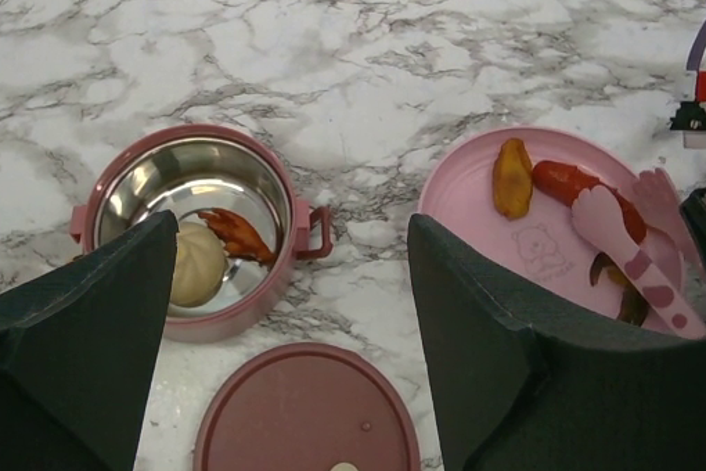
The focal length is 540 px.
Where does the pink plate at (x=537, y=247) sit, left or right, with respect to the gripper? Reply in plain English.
From the hand's current position, the pink plate at (x=537, y=247) is to the right.
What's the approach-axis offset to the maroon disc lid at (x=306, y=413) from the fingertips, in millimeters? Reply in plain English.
Depth-wise, along the approach, the maroon disc lid at (x=306, y=413) lies in front of the fingers by 20 millimeters.
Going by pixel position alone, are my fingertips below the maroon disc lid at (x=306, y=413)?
No.
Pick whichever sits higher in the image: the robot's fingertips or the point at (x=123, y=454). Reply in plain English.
The robot's fingertips are higher in the image.
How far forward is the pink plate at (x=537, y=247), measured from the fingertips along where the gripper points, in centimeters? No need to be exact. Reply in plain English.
The along-axis distance from the fingertips to the pink plate at (x=537, y=247) works out to 14 centimeters.
